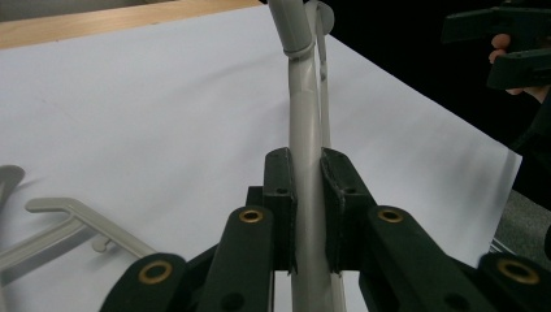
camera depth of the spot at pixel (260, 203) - 3.3 inches
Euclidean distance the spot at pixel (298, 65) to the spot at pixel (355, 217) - 2.6 inches
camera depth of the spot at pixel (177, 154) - 10.6 inches
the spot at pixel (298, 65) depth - 4.5 inches
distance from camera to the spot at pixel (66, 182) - 8.9 inches
